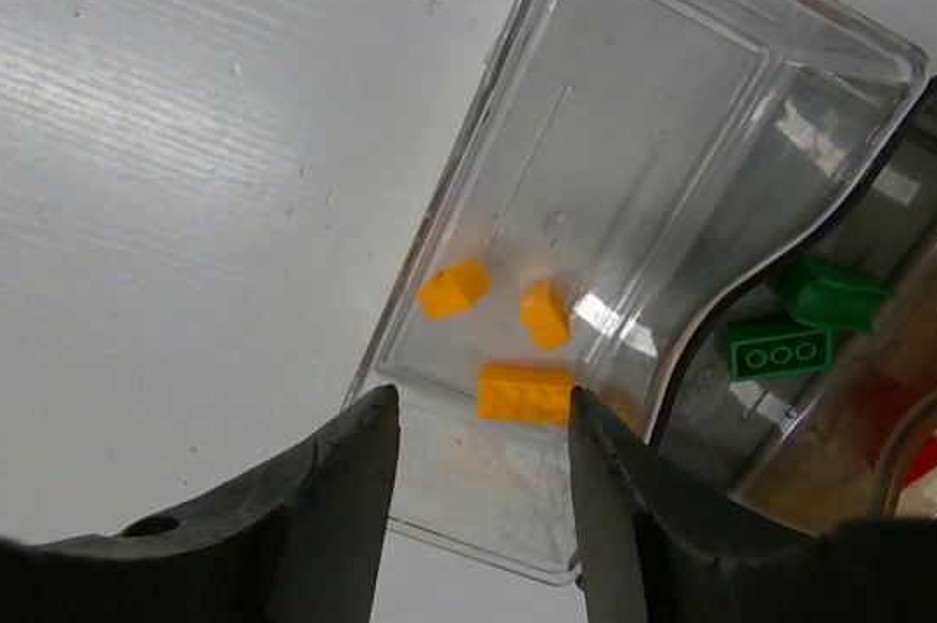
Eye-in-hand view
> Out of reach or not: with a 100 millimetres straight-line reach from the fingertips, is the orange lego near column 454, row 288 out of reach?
no
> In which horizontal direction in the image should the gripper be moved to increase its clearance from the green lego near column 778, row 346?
left
